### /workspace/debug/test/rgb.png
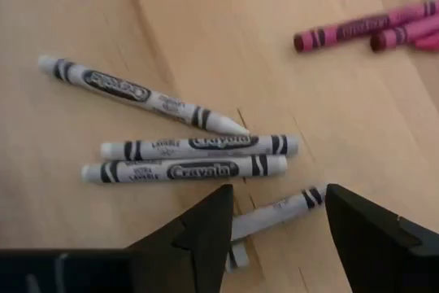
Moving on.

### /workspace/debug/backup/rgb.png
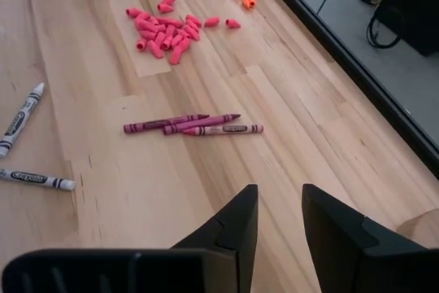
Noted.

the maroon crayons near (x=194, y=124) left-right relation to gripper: left
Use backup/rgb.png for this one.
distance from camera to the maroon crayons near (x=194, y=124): 12 inches
